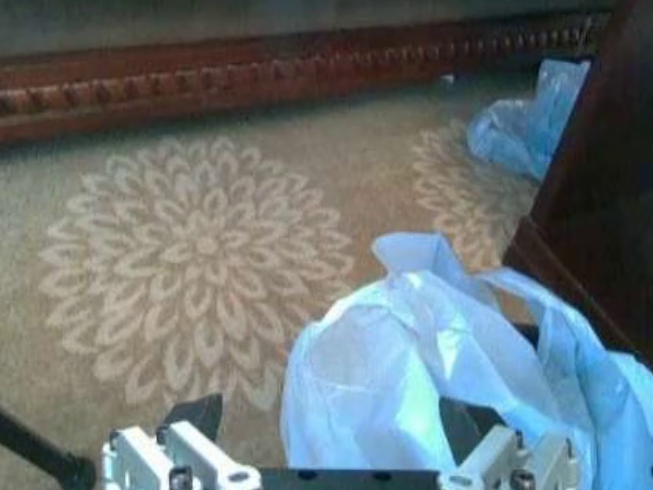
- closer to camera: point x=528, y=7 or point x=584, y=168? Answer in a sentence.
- Between point x=528, y=7 and point x=584, y=168, the one that comes first in depth is point x=584, y=168.
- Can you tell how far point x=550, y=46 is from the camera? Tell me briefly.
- Along the camera's viewing axis, point x=550, y=46 is 1.192 m out.
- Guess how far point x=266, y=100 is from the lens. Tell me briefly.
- The camera is separated from point x=266, y=100 by 0.869 m.
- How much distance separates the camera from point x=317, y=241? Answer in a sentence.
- As far as I can tell, point x=317, y=241 is 0.802 m from the camera.
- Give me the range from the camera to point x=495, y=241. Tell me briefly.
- The photo places point x=495, y=241 at a depth of 0.889 m.
